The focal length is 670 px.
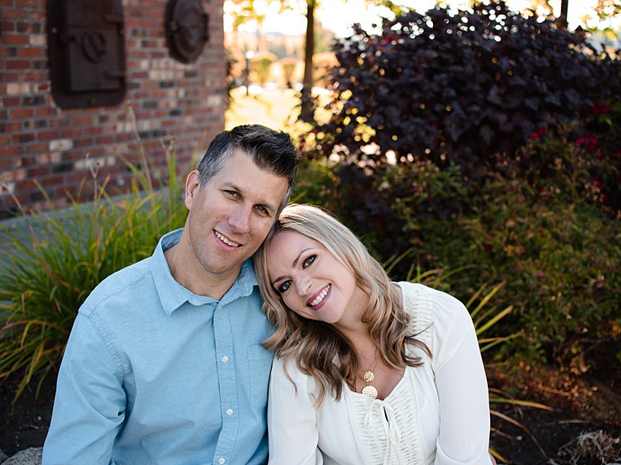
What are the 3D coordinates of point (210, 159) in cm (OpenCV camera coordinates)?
(-32, -23, 212)

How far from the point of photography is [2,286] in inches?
127

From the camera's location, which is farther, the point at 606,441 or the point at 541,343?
the point at 541,343

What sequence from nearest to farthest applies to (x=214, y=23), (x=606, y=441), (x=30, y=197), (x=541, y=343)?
(x=606, y=441)
(x=541, y=343)
(x=30, y=197)
(x=214, y=23)

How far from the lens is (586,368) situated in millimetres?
3541

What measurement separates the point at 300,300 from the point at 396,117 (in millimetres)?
1938

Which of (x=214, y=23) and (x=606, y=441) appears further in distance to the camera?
(x=214, y=23)

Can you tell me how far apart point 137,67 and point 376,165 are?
3.02 meters

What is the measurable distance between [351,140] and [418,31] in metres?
0.78

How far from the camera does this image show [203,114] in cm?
695

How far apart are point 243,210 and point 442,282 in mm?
1918

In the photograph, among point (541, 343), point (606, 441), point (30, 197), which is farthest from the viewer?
point (30, 197)

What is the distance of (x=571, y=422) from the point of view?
313 cm

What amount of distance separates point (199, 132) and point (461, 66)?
12.0 ft

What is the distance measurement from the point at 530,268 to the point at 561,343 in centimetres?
44

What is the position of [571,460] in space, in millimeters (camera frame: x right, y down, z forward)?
(1126, 988, 2883)

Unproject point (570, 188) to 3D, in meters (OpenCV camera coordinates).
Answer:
(1.47, -0.25, 3.76)

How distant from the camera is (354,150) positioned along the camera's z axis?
4058 millimetres

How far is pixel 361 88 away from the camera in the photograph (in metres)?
4.00

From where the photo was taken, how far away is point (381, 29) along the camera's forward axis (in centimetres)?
413

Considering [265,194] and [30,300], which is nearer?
[265,194]

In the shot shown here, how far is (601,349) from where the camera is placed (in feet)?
12.3

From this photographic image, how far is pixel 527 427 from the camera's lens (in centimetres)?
314
